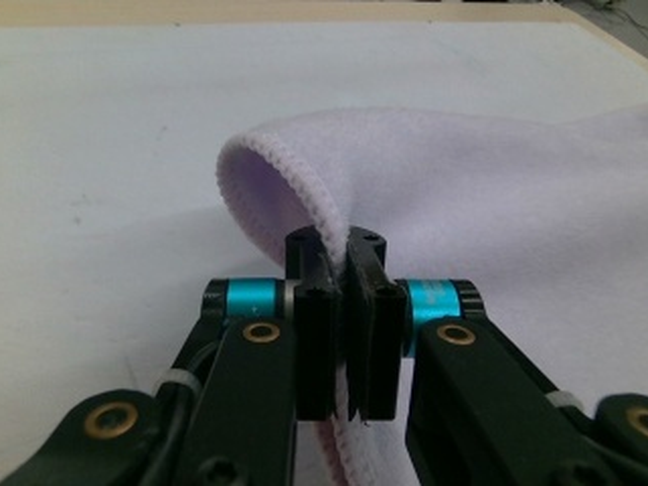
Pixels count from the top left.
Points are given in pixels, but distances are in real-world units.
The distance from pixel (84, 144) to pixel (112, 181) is 24 millimeters.
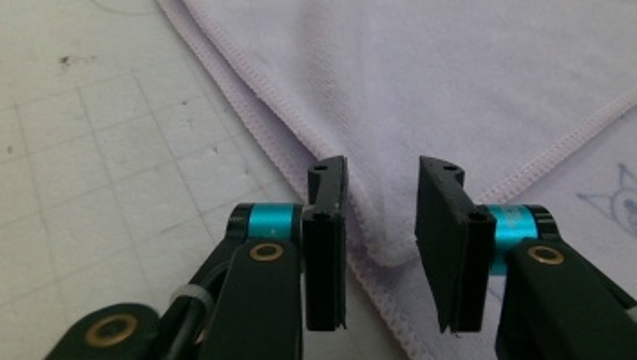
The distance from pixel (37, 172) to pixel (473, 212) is 130 millimeters.
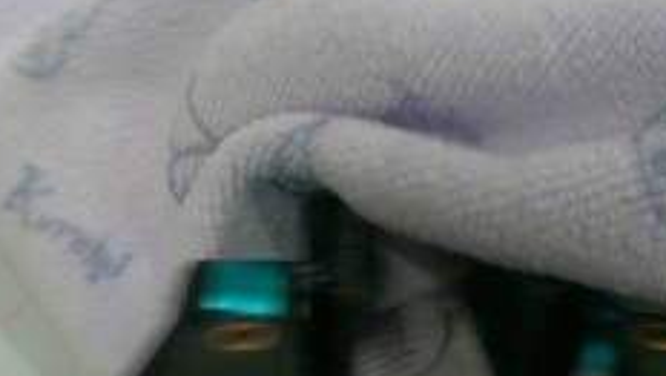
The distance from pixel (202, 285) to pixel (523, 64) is 53 millimeters.
